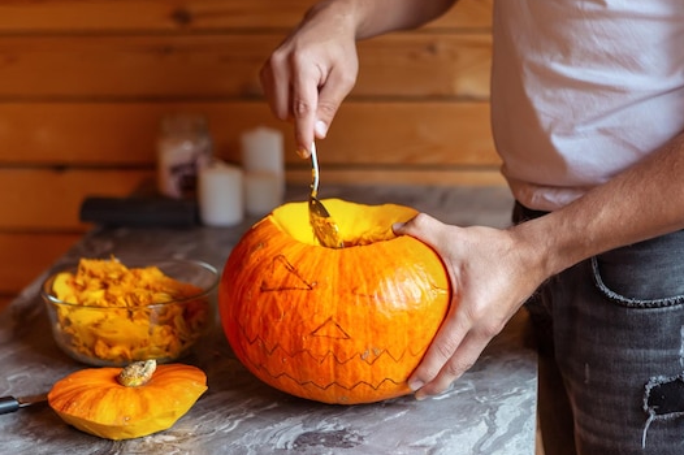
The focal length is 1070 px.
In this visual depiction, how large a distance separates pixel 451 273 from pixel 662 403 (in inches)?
10.5

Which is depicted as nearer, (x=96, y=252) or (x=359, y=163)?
(x=96, y=252)

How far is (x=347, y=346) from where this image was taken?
1026 millimetres

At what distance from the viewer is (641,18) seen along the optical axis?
3.44ft

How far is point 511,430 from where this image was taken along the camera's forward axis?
3.49 feet

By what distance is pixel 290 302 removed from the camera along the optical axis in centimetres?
104

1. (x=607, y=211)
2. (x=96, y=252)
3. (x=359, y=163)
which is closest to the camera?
(x=607, y=211)

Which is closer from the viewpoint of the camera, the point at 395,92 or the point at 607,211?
the point at 607,211

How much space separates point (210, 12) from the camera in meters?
1.95

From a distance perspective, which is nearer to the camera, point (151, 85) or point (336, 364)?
point (336, 364)

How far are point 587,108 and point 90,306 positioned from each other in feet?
1.88

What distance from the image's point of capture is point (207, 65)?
6.48ft

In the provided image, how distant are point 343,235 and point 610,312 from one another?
0.96ft

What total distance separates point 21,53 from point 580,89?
125 cm

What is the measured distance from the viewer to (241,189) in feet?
6.07

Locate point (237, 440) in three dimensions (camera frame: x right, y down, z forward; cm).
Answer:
(-10, 21, 104)

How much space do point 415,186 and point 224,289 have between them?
91cm

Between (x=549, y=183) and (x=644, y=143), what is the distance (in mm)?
118

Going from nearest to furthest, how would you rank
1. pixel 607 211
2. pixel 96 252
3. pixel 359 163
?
pixel 607 211
pixel 96 252
pixel 359 163

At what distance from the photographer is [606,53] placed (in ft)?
3.54

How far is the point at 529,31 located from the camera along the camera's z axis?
3.80 ft

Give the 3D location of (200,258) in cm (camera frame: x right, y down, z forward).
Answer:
(-22, 5, 167)

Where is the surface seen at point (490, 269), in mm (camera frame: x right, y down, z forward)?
(144, 41, 1032)
